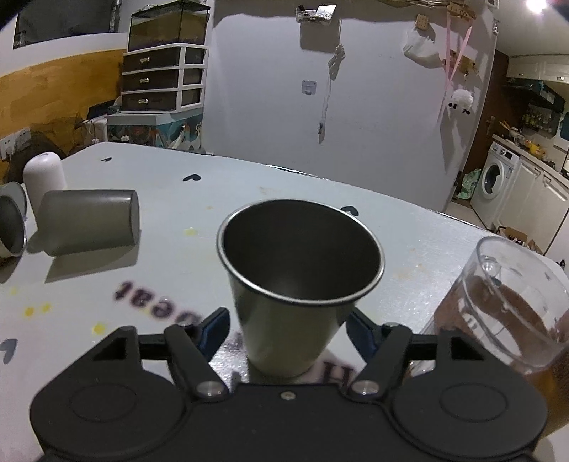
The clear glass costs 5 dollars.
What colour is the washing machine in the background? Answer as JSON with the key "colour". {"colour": "white"}
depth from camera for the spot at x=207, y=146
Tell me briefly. That's 1133 millimeters.
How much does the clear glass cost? 5 dollars
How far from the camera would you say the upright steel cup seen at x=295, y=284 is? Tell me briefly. It's about 159 millimeters away.
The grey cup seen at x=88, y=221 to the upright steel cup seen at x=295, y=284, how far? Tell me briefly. Somewhere around 216 millimeters.
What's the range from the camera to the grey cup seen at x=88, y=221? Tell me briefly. Depth: 207 millimeters.
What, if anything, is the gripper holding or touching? An upright cup is between its fingers, but it isn't clear whether they are touching it.
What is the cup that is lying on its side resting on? The white tabletop
